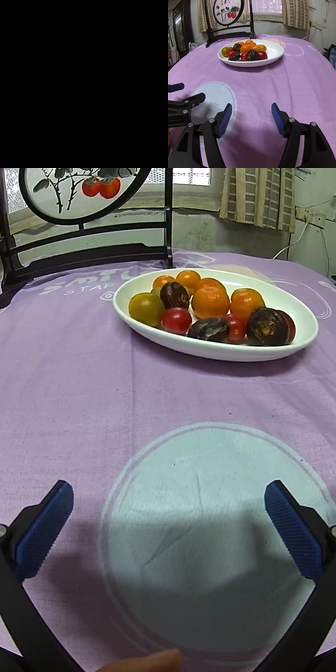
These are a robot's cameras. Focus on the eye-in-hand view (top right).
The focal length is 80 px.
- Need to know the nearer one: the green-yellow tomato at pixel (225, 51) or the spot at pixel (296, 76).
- The spot at pixel (296, 76).
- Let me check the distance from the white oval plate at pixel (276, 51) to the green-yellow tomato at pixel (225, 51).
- 19.9 cm.
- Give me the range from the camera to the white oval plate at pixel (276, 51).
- 29.2 cm.
